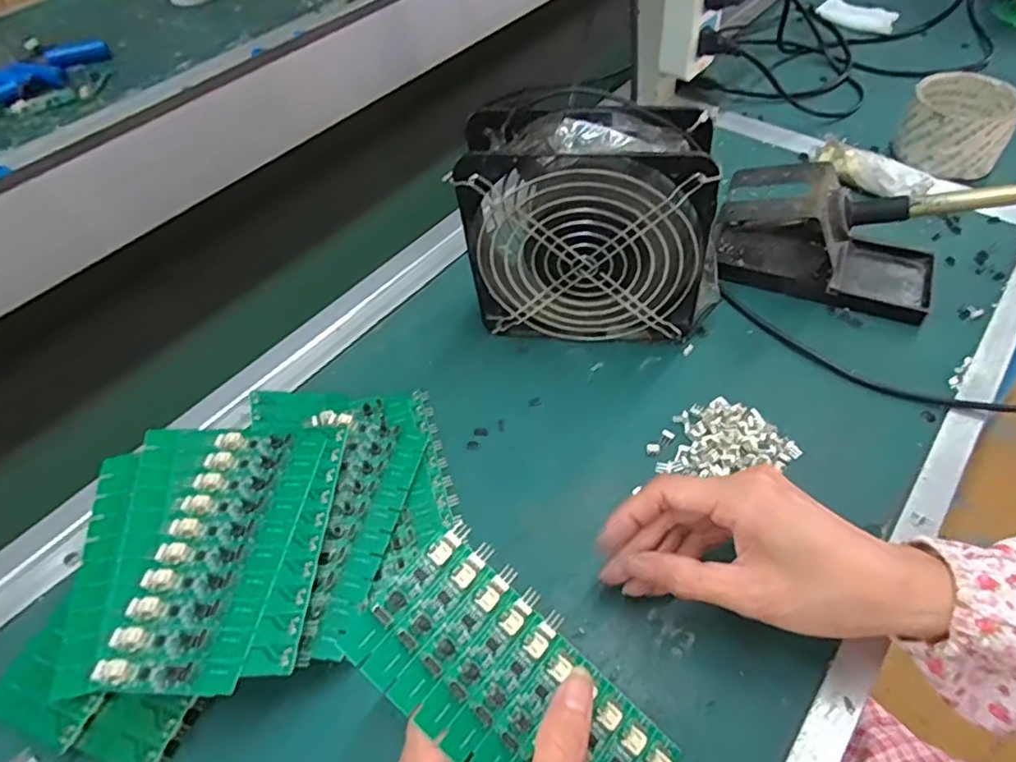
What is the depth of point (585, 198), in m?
0.364
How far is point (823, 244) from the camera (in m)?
0.410
